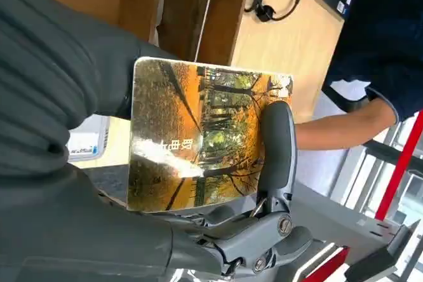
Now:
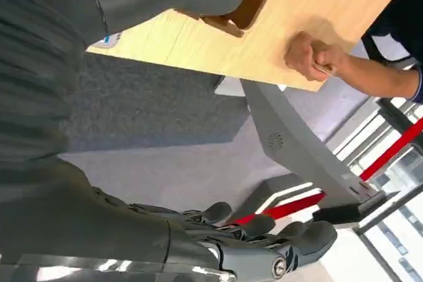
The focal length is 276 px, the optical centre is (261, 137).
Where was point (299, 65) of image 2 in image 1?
hidden
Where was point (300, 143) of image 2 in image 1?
[305, 204]
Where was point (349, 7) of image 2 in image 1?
[302, 64]
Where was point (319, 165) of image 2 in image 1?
[331, 219]
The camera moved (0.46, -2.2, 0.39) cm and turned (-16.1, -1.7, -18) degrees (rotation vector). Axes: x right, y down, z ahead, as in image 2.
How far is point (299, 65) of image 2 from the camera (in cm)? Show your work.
Match in image 1: hidden, so can't triangulate
Estimated depth ≈ 44.5 cm
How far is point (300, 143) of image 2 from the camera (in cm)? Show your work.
Match in image 1: (305, 204)
Lens distortion: small
Corrected for the turn = (305, 204) rotated by (16.1, 1.7, 18) degrees = (301, 138)
Parallax in y = 138 - 143 = -5 px, too small to triangulate
Estimated depth ≈ 118.7 cm
